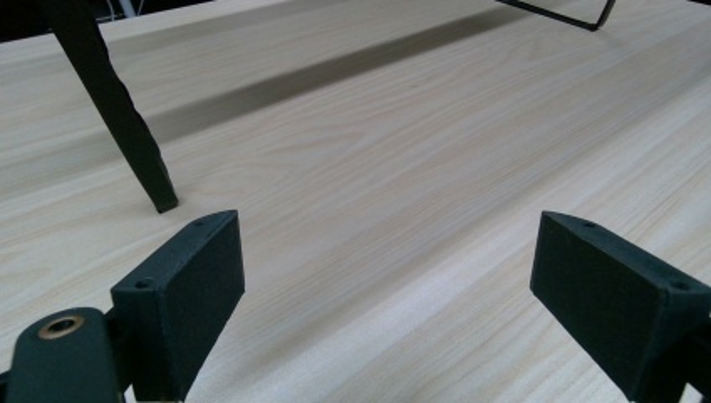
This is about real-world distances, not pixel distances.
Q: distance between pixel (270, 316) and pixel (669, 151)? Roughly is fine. 28 centimeters.
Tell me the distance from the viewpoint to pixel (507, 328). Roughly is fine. 16 centimeters.
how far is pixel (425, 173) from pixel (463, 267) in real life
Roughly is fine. 7 centimeters.
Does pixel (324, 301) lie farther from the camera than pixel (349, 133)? No.
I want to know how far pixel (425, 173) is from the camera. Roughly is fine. 23 centimeters.
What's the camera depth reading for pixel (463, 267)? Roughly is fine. 18 centimeters.
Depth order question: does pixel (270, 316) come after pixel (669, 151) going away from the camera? No.
